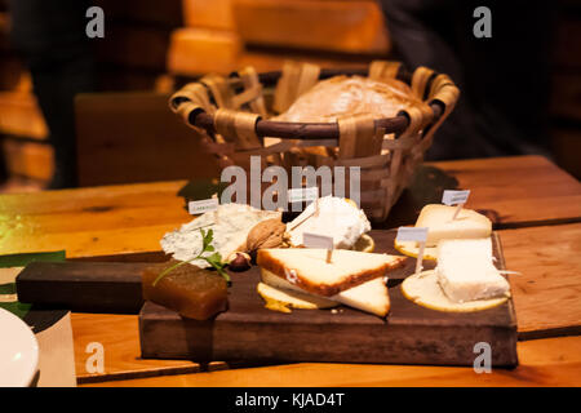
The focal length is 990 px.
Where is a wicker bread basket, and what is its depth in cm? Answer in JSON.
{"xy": [342, 138], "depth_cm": 79.5}
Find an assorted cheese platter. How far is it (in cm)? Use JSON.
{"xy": [307, 289], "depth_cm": 70.0}
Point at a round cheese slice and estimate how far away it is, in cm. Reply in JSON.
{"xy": [437, 296], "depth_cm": 71.1}
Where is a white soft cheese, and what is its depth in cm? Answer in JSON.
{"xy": [222, 231], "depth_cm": 80.0}
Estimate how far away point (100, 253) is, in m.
0.86
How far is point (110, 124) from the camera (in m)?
1.11
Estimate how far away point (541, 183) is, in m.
1.01
